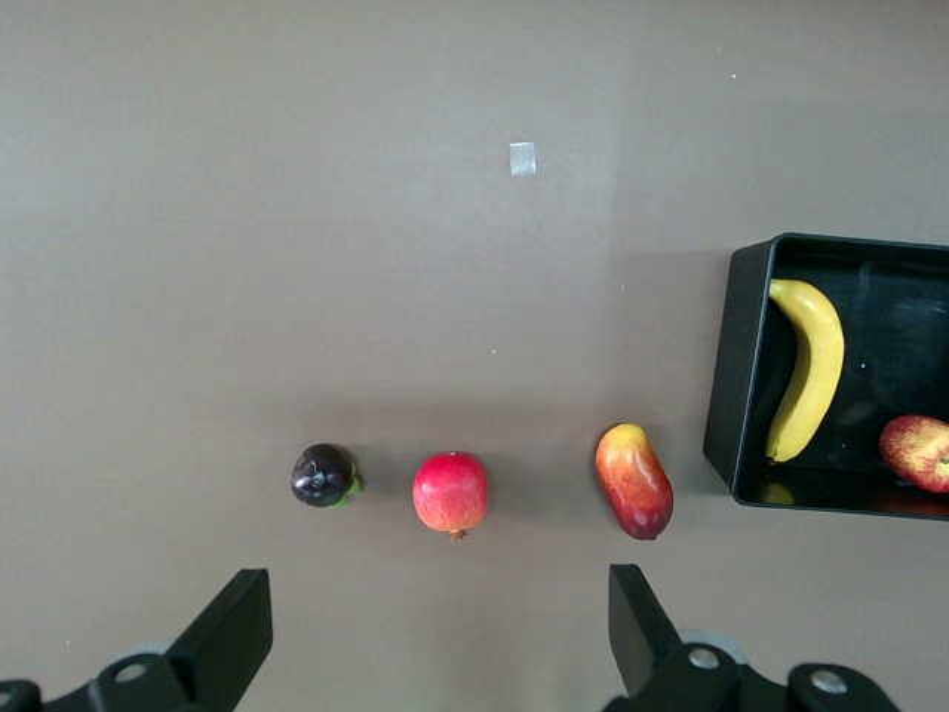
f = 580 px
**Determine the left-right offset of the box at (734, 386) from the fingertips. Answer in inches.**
9.7 inches to the right.

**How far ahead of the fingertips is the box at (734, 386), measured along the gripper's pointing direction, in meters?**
Roughly 0.366 meters.

